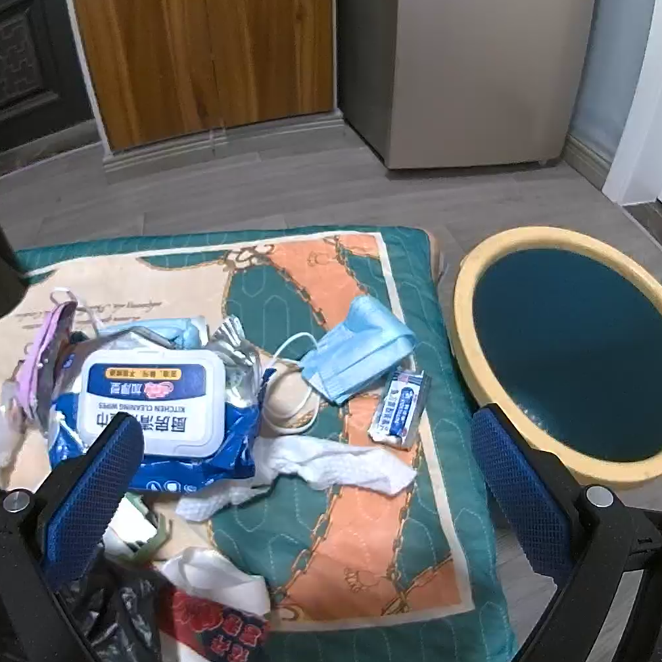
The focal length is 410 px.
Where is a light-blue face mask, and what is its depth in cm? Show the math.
Location: (371, 342)
Opposite edges: (319, 392), (392, 314)
Span in pixels = sqrt((392 - 319)**2 + (392 - 314)**2) = 107 px
True span ~ 7.5 cm
Distance = focal length * true span / span in pixels = 410 * 7.5 / 107 = 28.7 cm
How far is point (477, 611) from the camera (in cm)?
16.6
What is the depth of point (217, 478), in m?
0.207
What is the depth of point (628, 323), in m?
0.332
